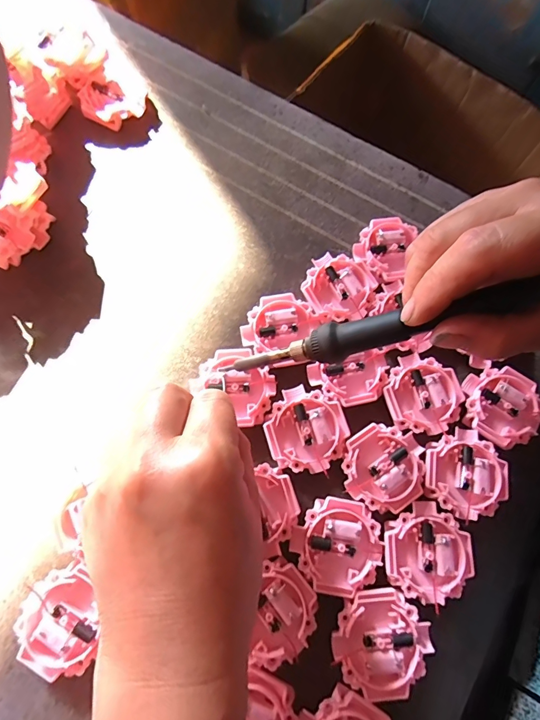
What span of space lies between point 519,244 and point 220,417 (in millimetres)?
145

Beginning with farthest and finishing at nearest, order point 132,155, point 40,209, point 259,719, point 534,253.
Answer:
point 132,155, point 40,209, point 259,719, point 534,253

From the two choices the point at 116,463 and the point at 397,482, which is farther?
the point at 397,482

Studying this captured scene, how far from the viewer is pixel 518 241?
0.150m

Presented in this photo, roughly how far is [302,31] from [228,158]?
2.887 feet

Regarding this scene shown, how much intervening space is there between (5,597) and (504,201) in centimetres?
34.2

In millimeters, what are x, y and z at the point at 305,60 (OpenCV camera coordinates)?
(93, -771, 999)

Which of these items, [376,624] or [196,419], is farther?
[376,624]

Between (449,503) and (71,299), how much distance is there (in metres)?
0.295

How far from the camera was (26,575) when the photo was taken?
24.5cm

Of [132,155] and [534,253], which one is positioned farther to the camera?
[132,155]

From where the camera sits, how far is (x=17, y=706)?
0.744 feet

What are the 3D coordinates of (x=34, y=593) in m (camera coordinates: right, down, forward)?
(-0.132, 0.131, 0.231)

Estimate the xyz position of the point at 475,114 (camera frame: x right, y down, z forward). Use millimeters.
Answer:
(356, -423, 651)

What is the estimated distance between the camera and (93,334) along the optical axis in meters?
0.288

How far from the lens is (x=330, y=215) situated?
319mm

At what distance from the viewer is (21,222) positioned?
0.918ft

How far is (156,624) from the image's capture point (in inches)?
6.00

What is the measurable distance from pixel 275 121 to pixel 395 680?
0.415 meters

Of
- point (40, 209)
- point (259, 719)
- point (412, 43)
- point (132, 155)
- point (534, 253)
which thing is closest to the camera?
point (534, 253)

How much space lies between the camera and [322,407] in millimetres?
257

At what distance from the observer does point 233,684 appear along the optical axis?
0.505 ft

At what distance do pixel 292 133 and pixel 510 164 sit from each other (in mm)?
589
